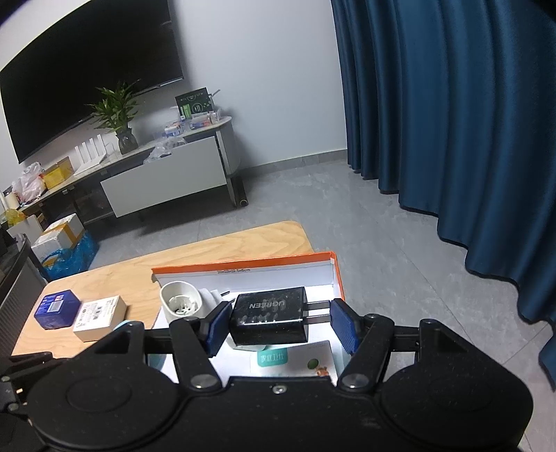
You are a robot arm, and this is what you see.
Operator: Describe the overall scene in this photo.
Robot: A black gripper is holding a dark item above an open box on a wooden table in an indoor room. Behind it are a desk with a plant and various items, a large dark screen on a pale wall, and long blue curtains over a grey floor.
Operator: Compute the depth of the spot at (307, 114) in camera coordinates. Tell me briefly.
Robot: Somewhere near 1.43 m.
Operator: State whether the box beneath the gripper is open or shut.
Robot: The box is open at the top.
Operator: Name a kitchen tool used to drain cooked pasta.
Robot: A colander
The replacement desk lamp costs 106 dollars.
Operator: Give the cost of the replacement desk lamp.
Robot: 106 dollars
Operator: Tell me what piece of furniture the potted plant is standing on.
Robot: The potted plant is on the desk at the back of the room.
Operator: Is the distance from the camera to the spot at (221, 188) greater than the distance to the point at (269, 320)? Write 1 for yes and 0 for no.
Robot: 1
